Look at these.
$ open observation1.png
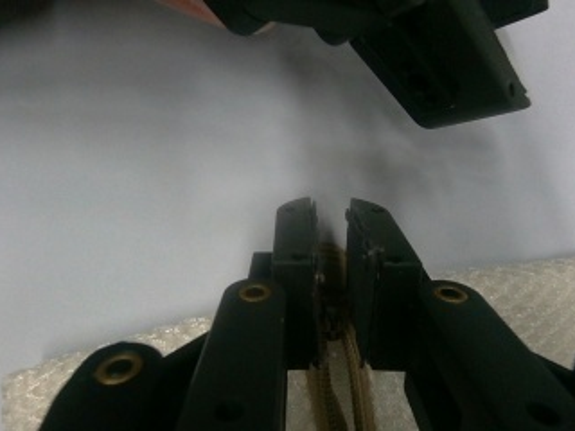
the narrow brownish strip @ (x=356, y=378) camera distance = 3.6 in
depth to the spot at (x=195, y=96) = 5.2 in
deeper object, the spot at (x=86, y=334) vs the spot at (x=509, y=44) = The spot at (x=509, y=44)
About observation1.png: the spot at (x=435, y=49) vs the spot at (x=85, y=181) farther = The spot at (x=85, y=181)
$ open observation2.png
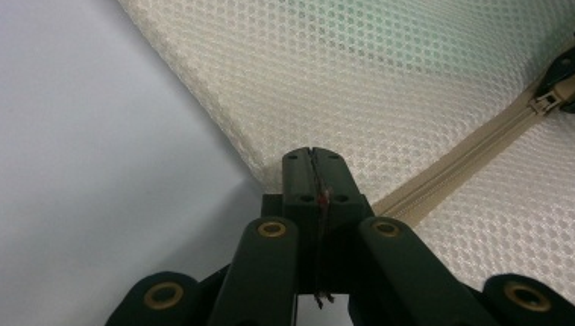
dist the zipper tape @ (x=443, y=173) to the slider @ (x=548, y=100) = 3.2 in
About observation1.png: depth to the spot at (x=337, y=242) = 4.1 in
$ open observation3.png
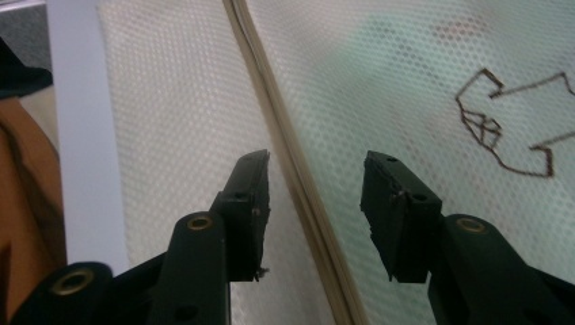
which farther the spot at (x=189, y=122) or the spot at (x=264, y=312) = The spot at (x=189, y=122)
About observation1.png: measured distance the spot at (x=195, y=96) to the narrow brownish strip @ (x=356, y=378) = 3.9 in
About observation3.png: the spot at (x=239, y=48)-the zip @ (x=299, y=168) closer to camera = The zip @ (x=299, y=168)
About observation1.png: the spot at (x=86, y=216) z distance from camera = 4.7 in
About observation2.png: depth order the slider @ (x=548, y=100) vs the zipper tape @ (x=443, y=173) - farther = The slider
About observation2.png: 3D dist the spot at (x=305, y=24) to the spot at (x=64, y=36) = 3.8 in
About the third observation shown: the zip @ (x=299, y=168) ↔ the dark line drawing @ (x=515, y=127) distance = 4.6 in
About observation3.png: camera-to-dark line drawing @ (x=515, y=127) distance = 6.0 in
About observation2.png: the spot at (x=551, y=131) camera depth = 5.9 in
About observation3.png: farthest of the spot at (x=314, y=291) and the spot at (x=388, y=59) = The spot at (x=388, y=59)
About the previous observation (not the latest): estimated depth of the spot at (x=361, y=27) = 5.8 in
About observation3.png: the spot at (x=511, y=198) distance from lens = 5.6 in
